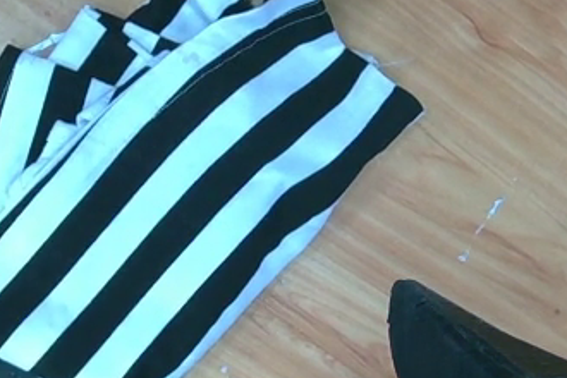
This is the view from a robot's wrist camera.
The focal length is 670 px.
From the jaws, how far left or right is the striped cloth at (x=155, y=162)? (Unit: inches) Round it. Just the number. Positive means left. -> +1
How far should the end effector advance along its axis to be level with the striped cloth? (Unit: inches) Round it. Just the number. -> 6
